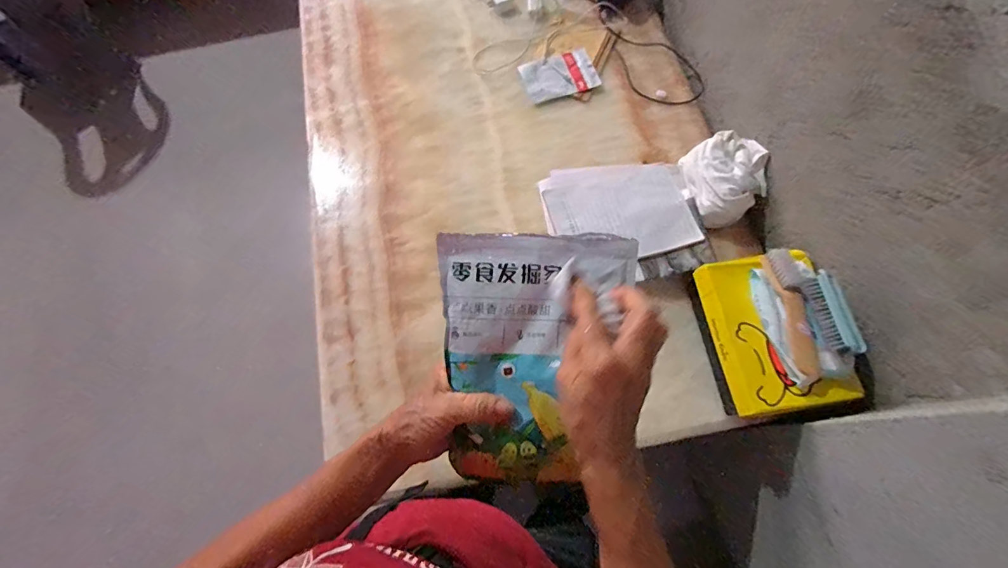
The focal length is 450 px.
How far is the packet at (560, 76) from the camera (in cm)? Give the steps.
Opposite edges: (523, 86), (594, 67)
Physical size across the line of sight ~ 16.8 cm
Size in pixels = sqrt((594 - 523)**2 + (86 - 67)**2) = 73 px
Depth = focal length * physical size / size in pixels = 450 * 16.8 / 73 = 103.6 cm
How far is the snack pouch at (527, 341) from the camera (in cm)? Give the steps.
Opposite edges: (536, 234), (536, 480)
Physical size across the line of sight ~ 21.1 cm
Size in pixels = 480 - 234 = 246 px
Depth = focal length * physical size / size in pixels = 450 * 21.1 / 246 = 38.6 cm
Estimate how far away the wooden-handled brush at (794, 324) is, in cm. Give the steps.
Opposite edges: (775, 249), (817, 379)
Physical size across the line of sight ~ 21.6 cm
Size in pixels = sqrt((817 - 775)**2 + (379 - 249)**2) = 137 px
Depth = focal length * physical size / size in pixels = 450 * 21.6 / 137 = 70.9 cm
